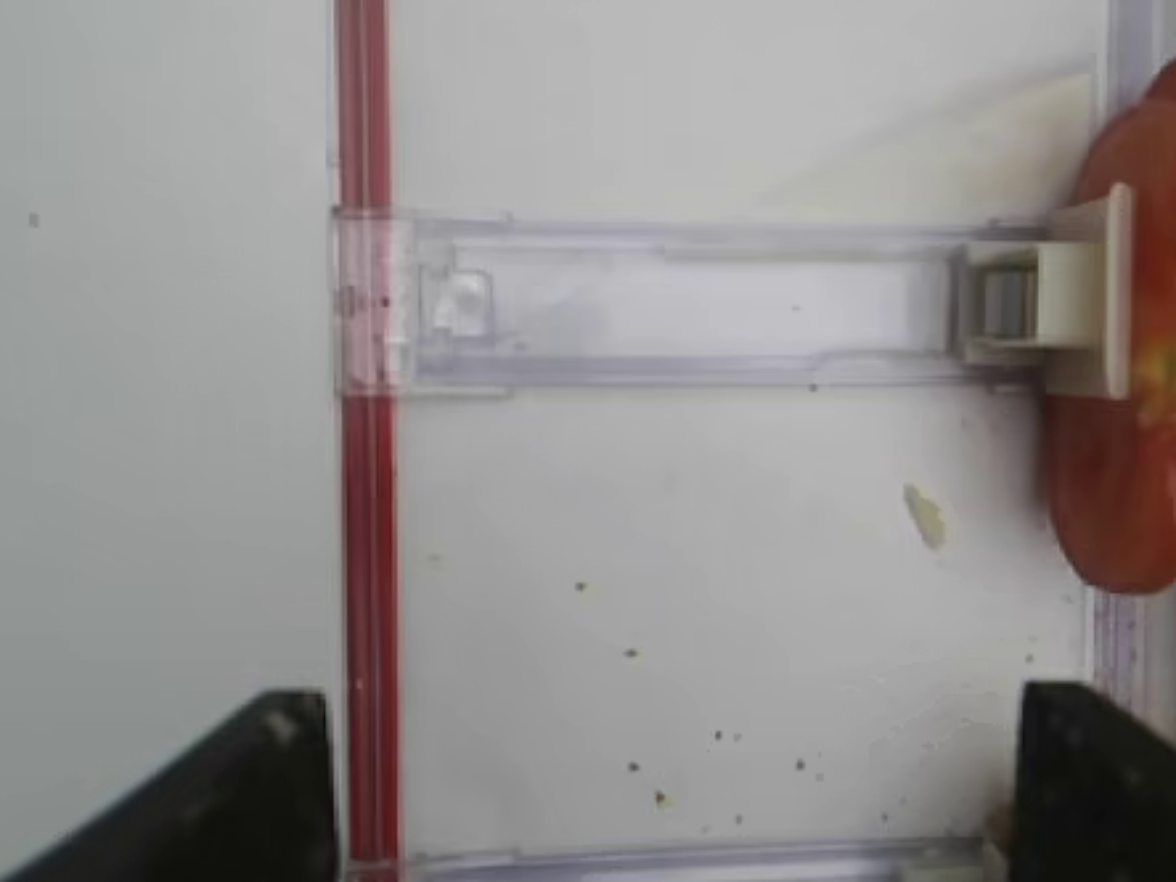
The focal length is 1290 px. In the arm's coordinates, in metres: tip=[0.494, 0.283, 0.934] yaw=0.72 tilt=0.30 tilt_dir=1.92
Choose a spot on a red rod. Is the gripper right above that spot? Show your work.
Red rod: at (361, 9)
Spot straight below the gripper: (581, 537)
Error right in the image ≈ -0.045 m
Error up in the image ≈ 0.111 m
Image right, in the arm's axes = (cos(yaw), sin(yaw)) = (cos(0.72), sin(0.72)) = (0.752, 0.659)
Image up, in the arm's axes = (-sin(yaw), cos(yaw)) = (-0.659, 0.752)
Move = error right · image right + error up · image up = -0.045 · (0.752, 0.659) + 0.111 · (-0.659, 0.752) = (-0.107, 0.054) m
New position = tip + move = (0.494, 0.283) + (-0.107, 0.054) = (0.387, 0.337) m
Distance to move = √((-0.107)² + 0.054²) = 0.120 m
Lined up (within 0.02 m)? 0.120 ≥ 0.02, so no
